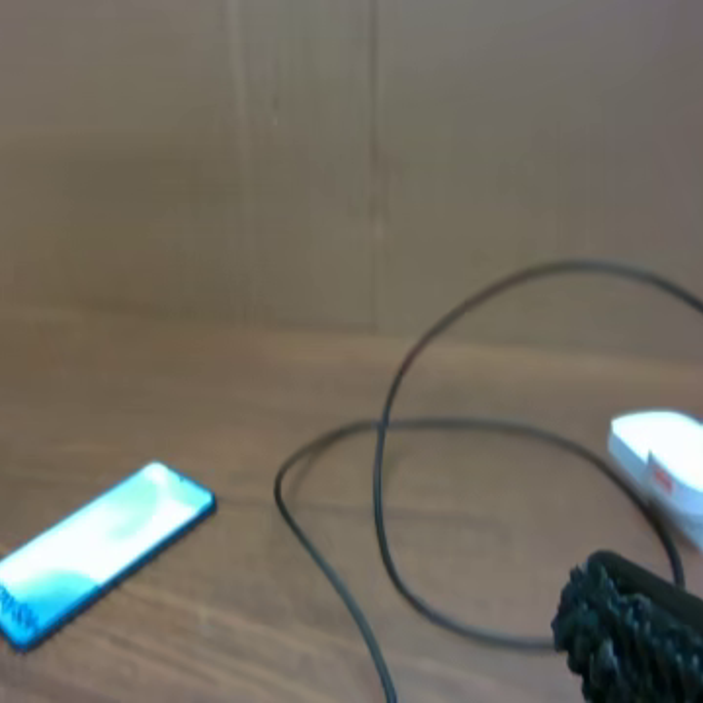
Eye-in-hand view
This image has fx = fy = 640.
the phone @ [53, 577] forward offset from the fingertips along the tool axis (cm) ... 23.4
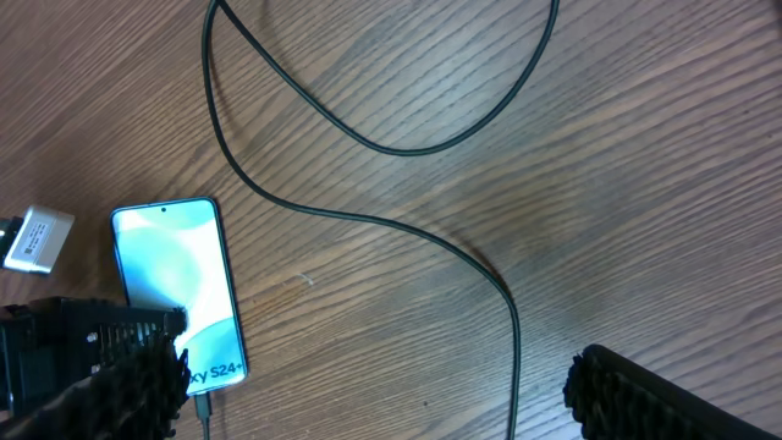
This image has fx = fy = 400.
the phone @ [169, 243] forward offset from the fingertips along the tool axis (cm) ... 21.9
